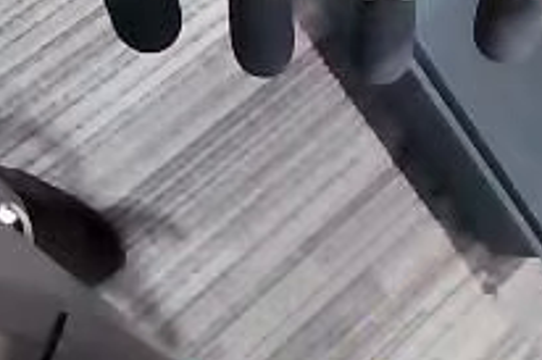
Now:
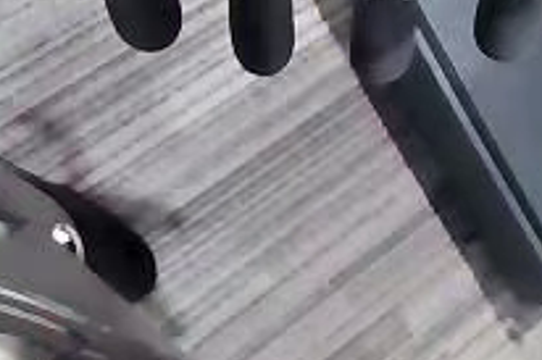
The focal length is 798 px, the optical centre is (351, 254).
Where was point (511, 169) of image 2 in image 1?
[468, 117]
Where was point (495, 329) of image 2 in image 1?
[470, 284]
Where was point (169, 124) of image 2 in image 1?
[121, 100]
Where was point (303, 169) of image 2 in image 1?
[262, 136]
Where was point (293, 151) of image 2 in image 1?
[250, 119]
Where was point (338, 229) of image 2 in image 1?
[302, 195]
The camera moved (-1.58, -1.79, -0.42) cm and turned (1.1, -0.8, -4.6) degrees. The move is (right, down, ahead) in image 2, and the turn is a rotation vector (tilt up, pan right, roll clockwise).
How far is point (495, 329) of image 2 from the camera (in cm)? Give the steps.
Same point in image 1: (470, 284)
Lens distortion: small
Corrected for the turn = (470, 284) rotated by (-1.1, 0.8, 4.6) degrees = (478, 309)
Shift in y = 309 - 329 = -20 px
Pixels from centre = 309 - 254 = 55 px
Depth = (focal length * move down - pixels from centre * move ahead) / shift = (798 * (-1.79) - 55 * (-0.42)) / (-20) = (-1428.42 - (-23.1)) / (-20) = -1405.32 / (-20) = 70.3 cm
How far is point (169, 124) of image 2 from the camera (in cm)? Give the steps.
Same point in image 1: (121, 100)
Lens distortion: small
Corrected for the turn = (121, 100) rotated by (-1.1, 0.8, 4.6) degrees = (146, 99)
Shift in y = 99 - 124 = -25 px
Pixels from centre = 99 - 254 = -155 px
Depth = (focal length * move down - pixels from centre * move ahead) / shift = (798 * (-1.79) - (-155) * (-0.42)) / (-25) = (-1428.42 - 65.1) / (-25) = -1493.52 / (-25) = 59.7 cm
